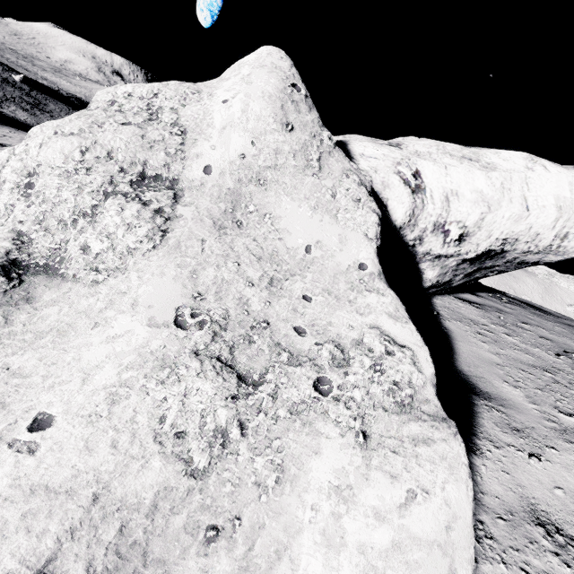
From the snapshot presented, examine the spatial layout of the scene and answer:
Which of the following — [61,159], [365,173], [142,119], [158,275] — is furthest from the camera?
[365,173]

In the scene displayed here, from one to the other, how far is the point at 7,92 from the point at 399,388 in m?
99.5

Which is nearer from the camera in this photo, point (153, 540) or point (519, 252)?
point (153, 540)

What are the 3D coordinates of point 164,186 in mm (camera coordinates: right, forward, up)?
(-869, 2037, 710)

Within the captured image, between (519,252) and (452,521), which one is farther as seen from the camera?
(519,252)

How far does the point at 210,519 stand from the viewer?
1.12 metres

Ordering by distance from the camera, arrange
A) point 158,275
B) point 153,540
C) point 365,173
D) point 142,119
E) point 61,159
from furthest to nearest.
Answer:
point 365,173 > point 142,119 > point 61,159 > point 158,275 > point 153,540

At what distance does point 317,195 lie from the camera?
2.21m

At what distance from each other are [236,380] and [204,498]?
1.61 ft

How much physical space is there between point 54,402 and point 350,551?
4.30ft

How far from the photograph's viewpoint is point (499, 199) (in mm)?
3445

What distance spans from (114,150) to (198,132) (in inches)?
23.2

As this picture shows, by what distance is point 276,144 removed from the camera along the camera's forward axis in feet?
7.05

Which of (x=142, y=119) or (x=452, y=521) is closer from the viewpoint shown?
(x=452, y=521)

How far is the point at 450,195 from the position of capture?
11.2ft

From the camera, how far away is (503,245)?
3717 mm

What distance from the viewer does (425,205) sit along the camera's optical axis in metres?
3.29

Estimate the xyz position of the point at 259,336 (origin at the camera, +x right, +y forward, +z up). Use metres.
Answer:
(-0.16, 1.67, -0.29)

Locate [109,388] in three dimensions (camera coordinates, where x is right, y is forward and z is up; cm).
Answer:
(-80, 129, -46)

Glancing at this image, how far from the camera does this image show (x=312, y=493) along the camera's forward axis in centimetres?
112

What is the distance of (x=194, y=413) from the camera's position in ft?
4.34

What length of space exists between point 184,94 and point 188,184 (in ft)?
2.63

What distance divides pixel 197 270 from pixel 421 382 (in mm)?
1430
